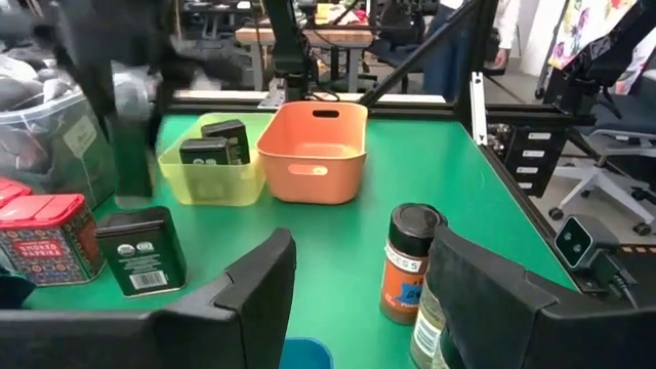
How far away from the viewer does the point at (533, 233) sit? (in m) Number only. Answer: 0.417
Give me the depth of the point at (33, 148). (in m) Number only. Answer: 0.361
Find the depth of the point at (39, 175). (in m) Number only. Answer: 0.380
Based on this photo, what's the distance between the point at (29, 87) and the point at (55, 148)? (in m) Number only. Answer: 0.068
